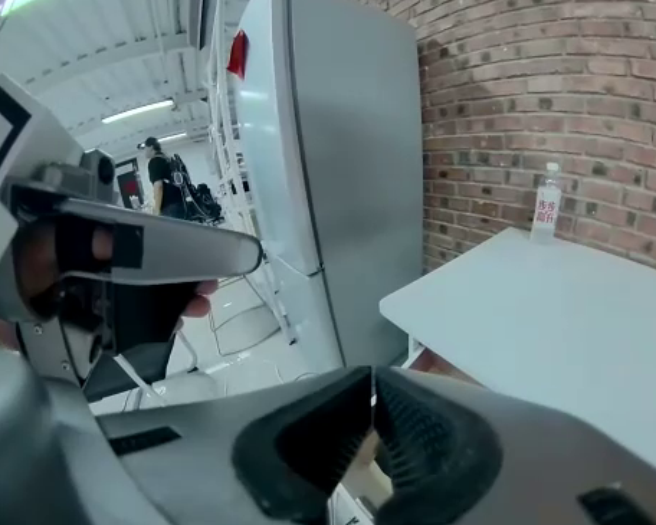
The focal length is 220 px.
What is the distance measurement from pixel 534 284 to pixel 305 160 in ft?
1.886

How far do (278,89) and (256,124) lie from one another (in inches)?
7.41

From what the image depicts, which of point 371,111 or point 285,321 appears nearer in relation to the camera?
point 371,111

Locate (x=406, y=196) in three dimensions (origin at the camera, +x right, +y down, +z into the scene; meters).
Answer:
(0.277, -0.242, 0.725)

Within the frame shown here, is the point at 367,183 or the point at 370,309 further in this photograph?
the point at 370,309

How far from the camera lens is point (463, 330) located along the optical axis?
263 mm

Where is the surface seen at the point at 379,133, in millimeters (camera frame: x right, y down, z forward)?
(140, -394, 582)

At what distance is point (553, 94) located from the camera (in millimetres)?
287

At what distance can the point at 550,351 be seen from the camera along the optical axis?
0.590 ft

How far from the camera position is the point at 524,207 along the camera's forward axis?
0.488 m

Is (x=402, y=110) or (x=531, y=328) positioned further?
(x=402, y=110)

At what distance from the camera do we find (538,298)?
0.266 m

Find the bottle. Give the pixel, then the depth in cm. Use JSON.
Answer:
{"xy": [544, 202], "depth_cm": 36.0}

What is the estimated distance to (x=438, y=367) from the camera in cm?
41.8

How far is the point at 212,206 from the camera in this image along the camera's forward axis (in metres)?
4.222

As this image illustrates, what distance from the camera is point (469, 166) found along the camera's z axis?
0.611 meters

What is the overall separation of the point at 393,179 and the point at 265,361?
1.147 meters

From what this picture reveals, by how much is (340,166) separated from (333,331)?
521mm
